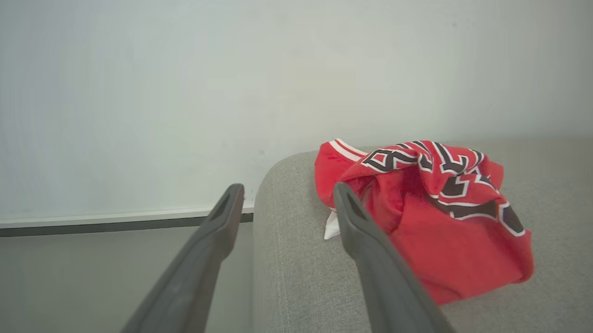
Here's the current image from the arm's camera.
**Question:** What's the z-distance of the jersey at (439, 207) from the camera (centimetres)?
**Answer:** Close to 16.8 cm.

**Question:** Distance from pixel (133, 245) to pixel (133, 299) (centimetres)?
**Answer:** Around 17.3 cm.

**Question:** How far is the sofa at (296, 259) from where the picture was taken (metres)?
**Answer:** Roughly 0.254 m from the viewpoint.

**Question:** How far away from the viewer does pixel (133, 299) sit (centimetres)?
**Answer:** Estimated at 51.4 cm.

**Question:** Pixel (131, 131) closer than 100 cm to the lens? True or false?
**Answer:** true

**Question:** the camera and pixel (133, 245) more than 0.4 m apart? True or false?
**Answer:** true

